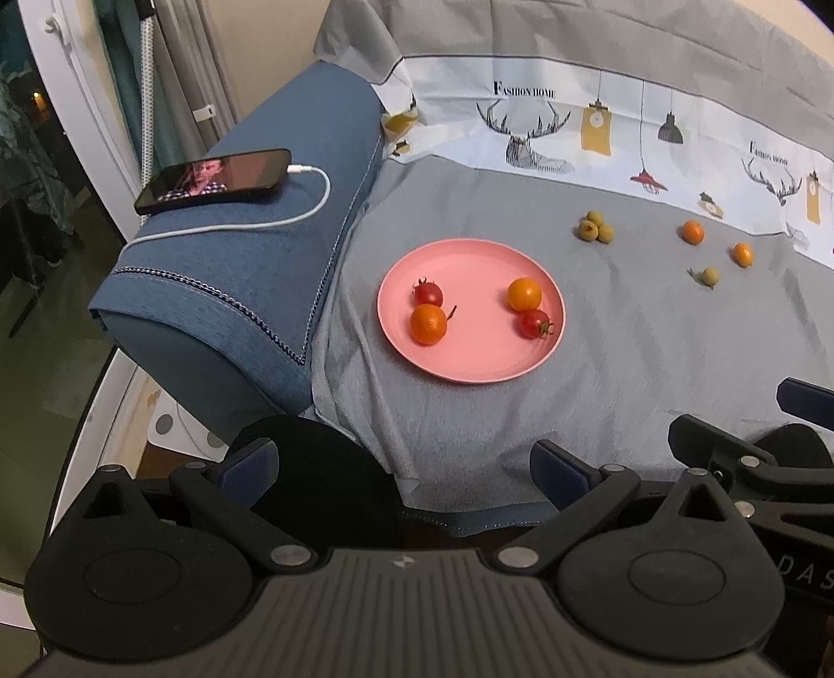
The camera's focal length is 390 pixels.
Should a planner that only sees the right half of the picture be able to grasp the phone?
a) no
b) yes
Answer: a) no
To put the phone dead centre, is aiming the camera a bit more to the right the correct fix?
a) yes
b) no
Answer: b) no
